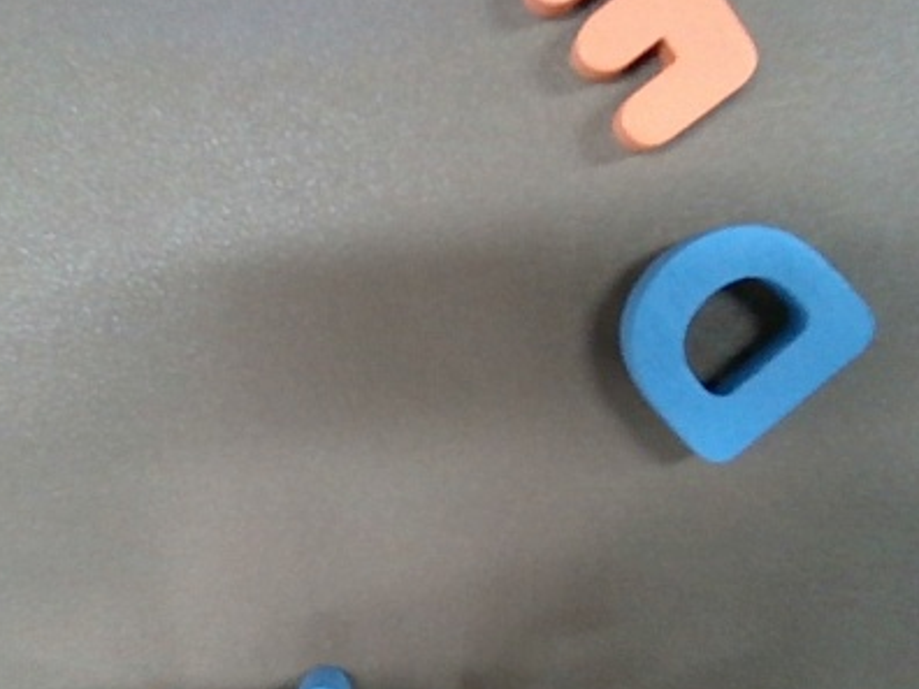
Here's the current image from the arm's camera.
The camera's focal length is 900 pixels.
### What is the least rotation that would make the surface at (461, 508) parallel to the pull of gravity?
90°

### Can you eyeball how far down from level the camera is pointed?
86°

